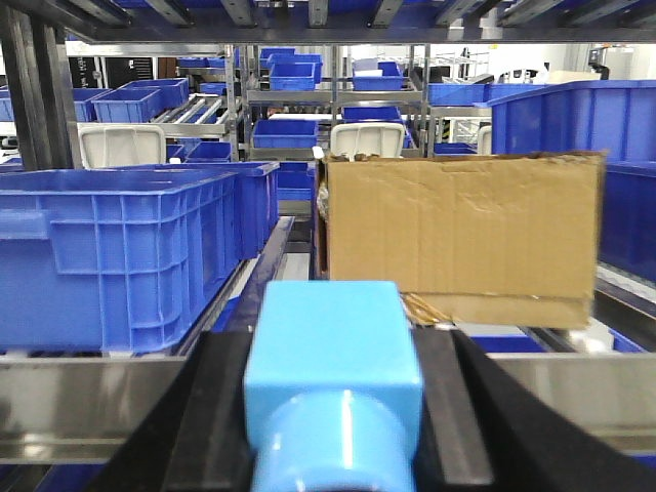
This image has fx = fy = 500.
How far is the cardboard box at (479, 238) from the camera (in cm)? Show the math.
Physical size ~ 30.3 cm
Edges: (317, 235), (597, 241)
Size in the image = sqrt((597 - 317)**2 + (241 - 235)**2) = 280 px
Distance = focal length * physical size / size in the image = 500 * 30.3 / 280 = 54.1 cm
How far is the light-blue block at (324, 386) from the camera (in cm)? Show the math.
Physical size ~ 3.0 cm
Edges: (245, 386), (422, 386)
Size in the image = 422 - 245 = 177 px
Distance = focal length * physical size / size in the image = 500 * 3.0 / 177 = 8.5 cm
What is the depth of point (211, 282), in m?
0.675
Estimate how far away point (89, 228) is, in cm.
45.3
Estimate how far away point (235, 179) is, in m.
0.864
